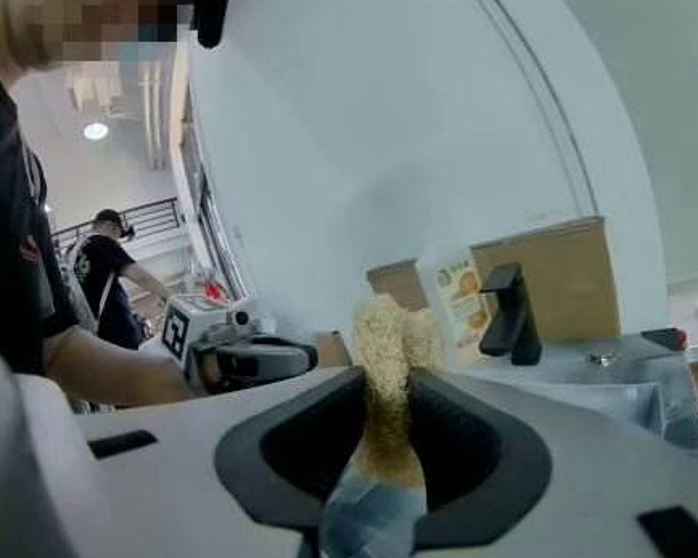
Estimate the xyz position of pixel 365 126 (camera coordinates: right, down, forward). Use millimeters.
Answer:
(34, -408, 575)

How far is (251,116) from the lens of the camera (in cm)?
107.5

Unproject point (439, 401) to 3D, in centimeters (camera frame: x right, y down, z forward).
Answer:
(3.3, 4.7, 8.3)

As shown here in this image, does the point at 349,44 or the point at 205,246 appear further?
the point at 205,246

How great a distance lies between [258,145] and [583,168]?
1.291 metres

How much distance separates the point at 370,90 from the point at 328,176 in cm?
30.5

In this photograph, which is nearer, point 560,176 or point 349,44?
point 560,176

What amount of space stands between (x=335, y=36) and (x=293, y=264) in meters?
0.950

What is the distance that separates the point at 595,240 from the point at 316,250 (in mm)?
892

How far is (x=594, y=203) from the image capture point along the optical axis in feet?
0.835

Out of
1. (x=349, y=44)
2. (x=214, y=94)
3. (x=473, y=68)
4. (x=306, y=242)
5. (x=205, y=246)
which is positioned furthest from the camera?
(x=205, y=246)

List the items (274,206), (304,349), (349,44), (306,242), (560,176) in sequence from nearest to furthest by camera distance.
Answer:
(304,349) → (560,176) → (349,44) → (306,242) → (274,206)

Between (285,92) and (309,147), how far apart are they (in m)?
0.288

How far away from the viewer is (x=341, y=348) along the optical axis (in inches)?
42.88

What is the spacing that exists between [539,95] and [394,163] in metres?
0.354

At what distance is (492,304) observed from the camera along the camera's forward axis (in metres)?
0.397

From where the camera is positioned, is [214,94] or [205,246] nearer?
[214,94]

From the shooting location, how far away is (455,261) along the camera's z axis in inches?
15.15

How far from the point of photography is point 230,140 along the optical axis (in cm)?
139.3

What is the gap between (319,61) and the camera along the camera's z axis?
612 millimetres

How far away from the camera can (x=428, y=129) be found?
447mm

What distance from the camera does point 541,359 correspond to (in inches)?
12.80

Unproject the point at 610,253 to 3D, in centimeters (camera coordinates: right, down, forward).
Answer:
(40.5, -3.0, 24.6)
